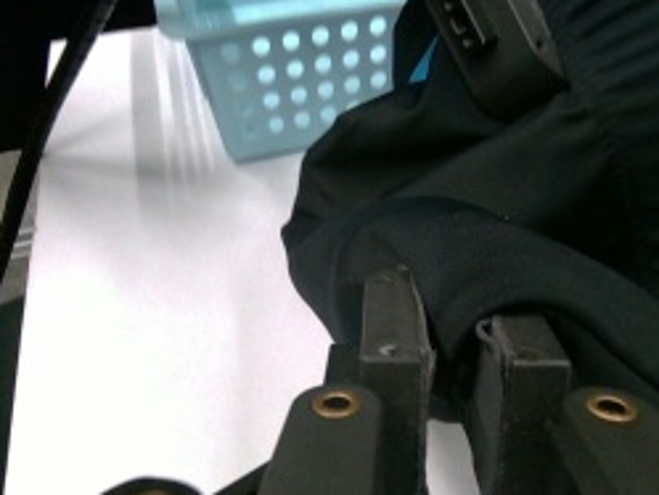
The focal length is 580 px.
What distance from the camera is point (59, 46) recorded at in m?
0.447

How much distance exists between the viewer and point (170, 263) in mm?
294

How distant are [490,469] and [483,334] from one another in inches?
0.74

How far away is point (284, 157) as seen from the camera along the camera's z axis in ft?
1.122

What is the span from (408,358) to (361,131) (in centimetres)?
10.4

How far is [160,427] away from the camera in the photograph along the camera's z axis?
0.762 feet

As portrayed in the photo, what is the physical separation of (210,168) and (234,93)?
0.180 ft

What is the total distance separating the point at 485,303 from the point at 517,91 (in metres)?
0.073

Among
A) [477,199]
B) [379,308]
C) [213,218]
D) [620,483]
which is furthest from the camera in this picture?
[213,218]

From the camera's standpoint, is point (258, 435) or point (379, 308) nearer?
point (379, 308)

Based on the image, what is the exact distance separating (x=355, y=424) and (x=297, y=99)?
10.69 inches

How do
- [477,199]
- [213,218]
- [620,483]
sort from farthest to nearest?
1. [213,218]
2. [477,199]
3. [620,483]

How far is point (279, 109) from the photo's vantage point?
317 millimetres

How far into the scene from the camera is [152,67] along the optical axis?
0.424 meters

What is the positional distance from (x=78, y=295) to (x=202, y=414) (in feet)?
0.317

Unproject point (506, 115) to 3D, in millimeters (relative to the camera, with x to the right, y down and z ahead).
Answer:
(45, -34, 144)

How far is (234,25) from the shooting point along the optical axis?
276 millimetres

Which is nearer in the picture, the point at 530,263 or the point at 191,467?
the point at 530,263

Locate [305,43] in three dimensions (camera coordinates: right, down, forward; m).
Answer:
(-0.011, -0.101, 0.292)

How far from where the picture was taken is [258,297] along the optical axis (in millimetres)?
272

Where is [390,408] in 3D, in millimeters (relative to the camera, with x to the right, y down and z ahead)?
(8, 21, 75)

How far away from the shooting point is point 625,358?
3.40 inches

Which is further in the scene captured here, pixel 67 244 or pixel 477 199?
pixel 67 244
